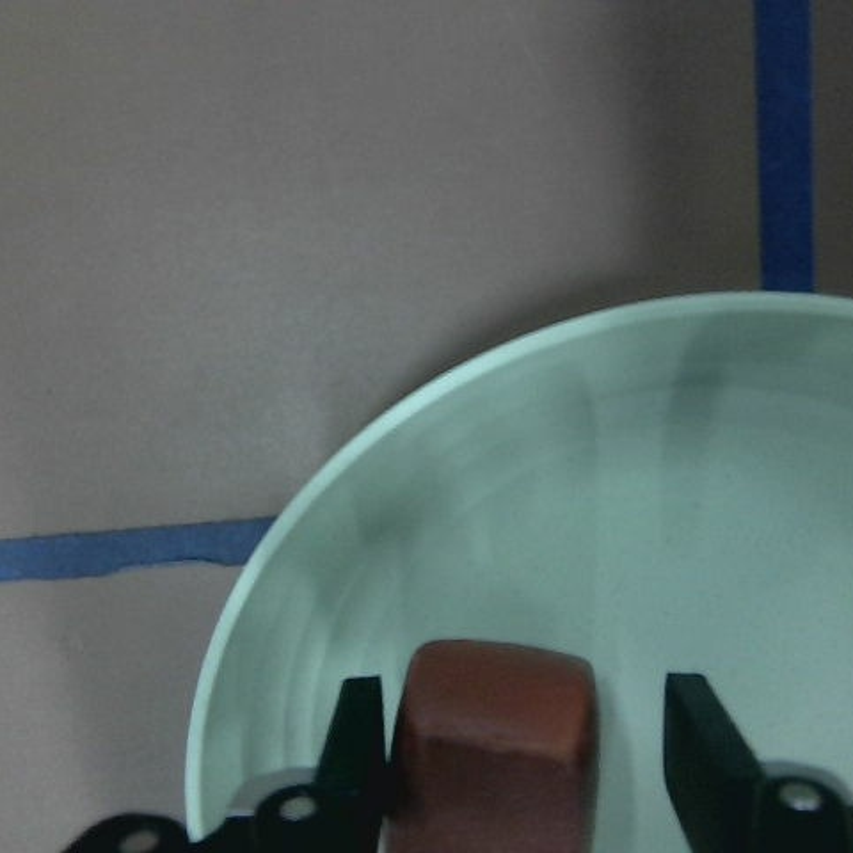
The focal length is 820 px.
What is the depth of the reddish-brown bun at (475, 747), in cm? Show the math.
True size ≈ 3.3 cm
Edge pixels: (393, 744), (597, 753)
Apparent size = √((597 − 393)² + (753 − 744)²) = 204 px
Depth = focal length × true size ÷ apparent size = 820 × 3.3 ÷ 204 = 13.3 cm
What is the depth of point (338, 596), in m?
0.16
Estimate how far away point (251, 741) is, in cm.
16.2
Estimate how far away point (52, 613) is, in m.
0.18
